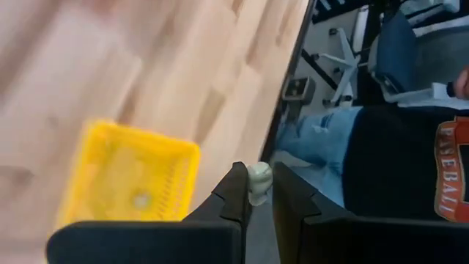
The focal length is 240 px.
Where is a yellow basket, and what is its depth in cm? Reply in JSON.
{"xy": [125, 180], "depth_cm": 27.2}
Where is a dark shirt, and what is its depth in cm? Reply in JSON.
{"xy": [410, 153], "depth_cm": 50.3}
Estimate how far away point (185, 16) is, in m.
0.32
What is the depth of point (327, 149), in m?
0.68
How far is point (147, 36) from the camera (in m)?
0.29
